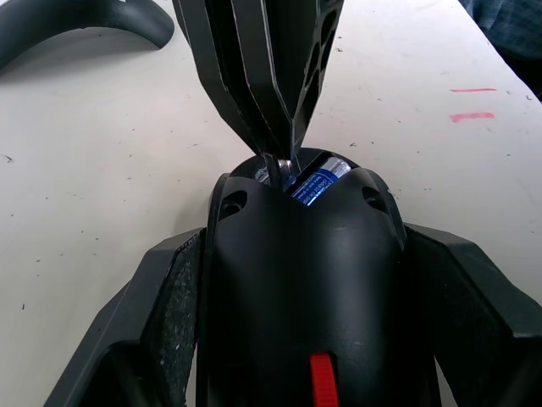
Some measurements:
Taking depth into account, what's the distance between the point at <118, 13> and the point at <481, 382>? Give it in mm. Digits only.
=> 222
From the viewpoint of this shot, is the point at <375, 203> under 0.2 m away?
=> yes
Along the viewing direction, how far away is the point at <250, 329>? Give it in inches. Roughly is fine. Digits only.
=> 3
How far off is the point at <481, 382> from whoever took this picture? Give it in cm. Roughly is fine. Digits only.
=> 6
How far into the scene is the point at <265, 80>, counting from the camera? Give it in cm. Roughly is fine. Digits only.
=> 6
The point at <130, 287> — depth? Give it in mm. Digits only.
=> 63
